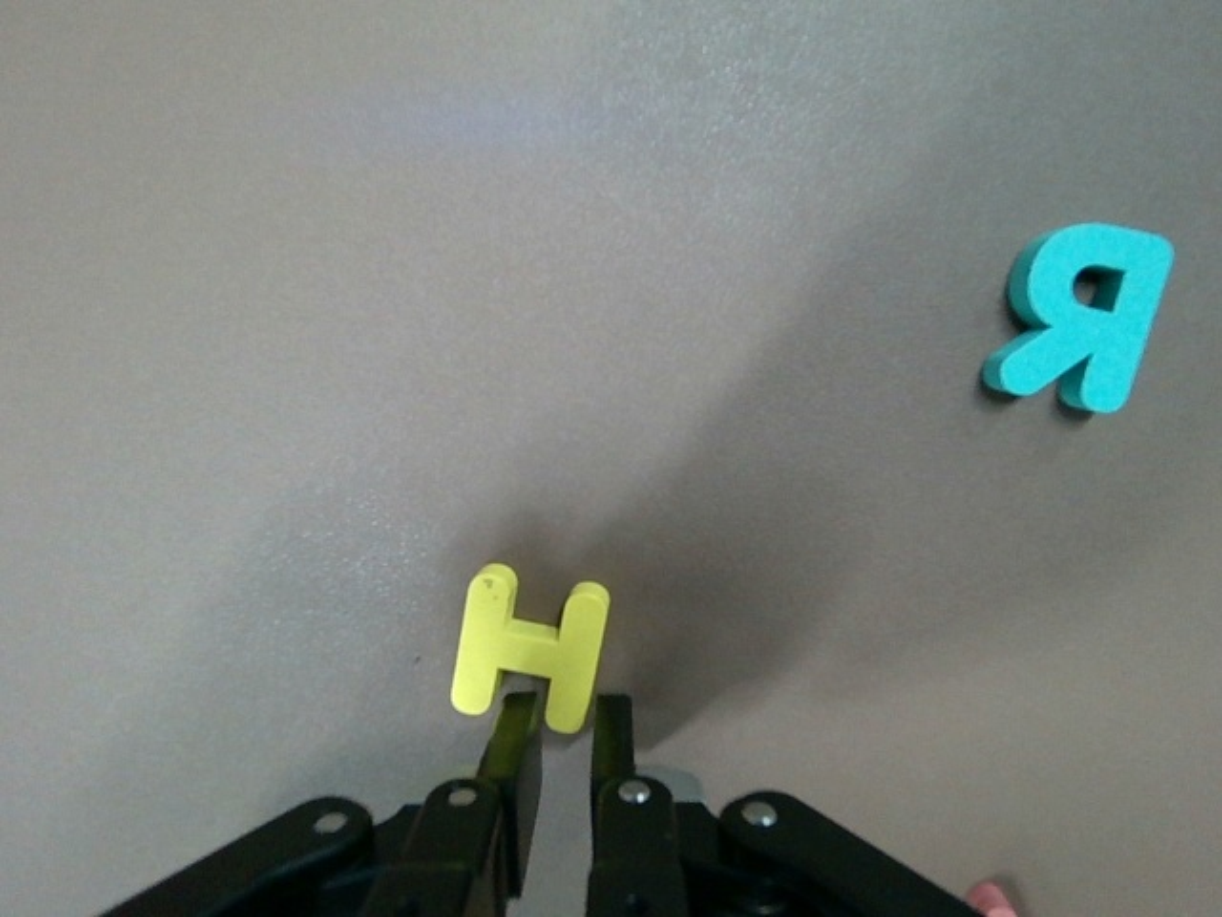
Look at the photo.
Tell me the distance from the viewpoint to the teal uppercase letter.
[a] 21.3 centimetres [b] 32.2 centimetres [c] 14.1 centimetres
c
need width of the teal uppercase letter
[a] 5.2 centimetres [b] 2.7 centimetres [c] 1.3 centimetres
b
